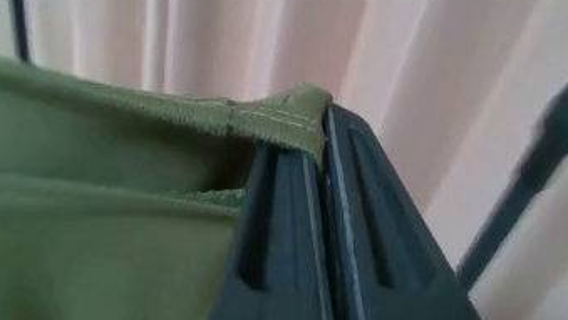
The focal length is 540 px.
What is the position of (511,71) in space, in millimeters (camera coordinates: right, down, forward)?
(257, -101, 616)

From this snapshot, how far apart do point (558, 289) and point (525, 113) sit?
282mm

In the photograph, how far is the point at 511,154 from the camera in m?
0.68

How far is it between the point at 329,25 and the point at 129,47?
0.39 m

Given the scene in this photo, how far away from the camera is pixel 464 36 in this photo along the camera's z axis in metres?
0.63

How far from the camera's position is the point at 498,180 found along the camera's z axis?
0.71 m

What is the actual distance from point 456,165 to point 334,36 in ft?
0.78

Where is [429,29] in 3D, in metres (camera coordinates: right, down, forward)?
(0.174, -0.157, 0.651)

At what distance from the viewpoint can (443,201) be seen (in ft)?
2.54

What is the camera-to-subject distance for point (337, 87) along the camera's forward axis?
73.8 centimetres

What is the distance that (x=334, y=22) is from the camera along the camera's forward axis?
669 mm

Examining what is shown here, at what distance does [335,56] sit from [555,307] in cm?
47.7

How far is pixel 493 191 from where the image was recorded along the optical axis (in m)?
0.72

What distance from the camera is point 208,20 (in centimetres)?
78.5

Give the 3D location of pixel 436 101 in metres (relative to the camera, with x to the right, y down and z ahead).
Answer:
(0.193, -0.075, 0.695)

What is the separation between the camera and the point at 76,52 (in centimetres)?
103.5
